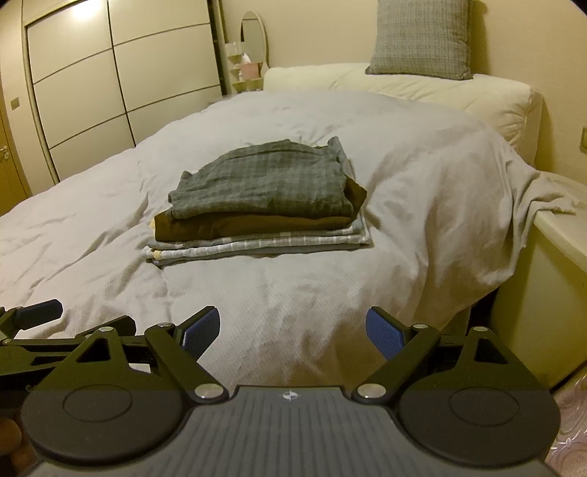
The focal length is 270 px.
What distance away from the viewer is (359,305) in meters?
0.29

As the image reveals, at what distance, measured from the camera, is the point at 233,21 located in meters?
1.72

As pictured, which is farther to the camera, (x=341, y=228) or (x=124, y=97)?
(x=124, y=97)

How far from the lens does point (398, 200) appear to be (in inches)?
15.27

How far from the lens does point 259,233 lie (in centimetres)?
34.2

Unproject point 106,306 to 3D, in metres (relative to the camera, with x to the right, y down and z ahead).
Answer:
(-0.232, 0.075, 0.276)

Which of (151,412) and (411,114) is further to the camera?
(411,114)

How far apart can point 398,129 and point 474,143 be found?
0.593ft

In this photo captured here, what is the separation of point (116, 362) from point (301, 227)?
11.37 inches

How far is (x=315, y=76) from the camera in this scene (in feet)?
3.71

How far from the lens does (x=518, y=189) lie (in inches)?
16.18

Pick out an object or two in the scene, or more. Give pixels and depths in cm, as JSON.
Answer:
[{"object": "grey cushion", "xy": [420, 37], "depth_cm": 63.7}]

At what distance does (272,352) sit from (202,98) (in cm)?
248.9

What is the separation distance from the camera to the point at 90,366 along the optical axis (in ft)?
0.17

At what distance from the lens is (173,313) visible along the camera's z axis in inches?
11.05

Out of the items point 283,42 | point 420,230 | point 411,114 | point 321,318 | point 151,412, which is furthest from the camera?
point 283,42

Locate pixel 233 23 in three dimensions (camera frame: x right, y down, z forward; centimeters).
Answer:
(-50.2, -198.1, 173.5)

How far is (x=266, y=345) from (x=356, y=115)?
2.262 feet
